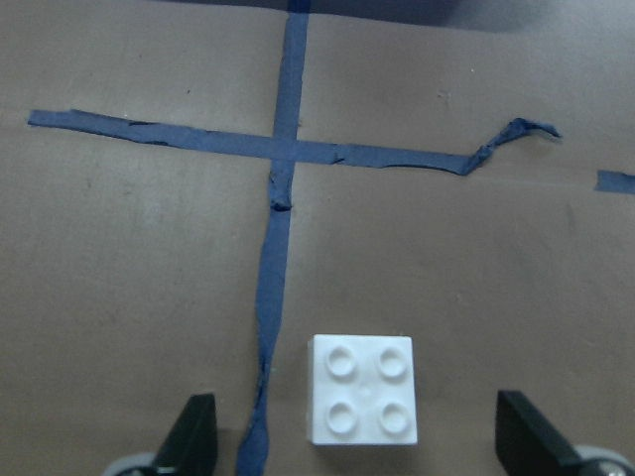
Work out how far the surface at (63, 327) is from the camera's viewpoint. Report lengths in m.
That's 0.157 metres.
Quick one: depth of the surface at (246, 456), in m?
About 0.149 metres.
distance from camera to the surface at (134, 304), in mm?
162 millimetres or so.
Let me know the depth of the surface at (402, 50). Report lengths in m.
Roughly 0.212 metres from the viewpoint.
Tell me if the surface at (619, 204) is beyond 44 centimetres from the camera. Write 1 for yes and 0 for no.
0
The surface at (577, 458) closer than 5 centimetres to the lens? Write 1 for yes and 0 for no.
0
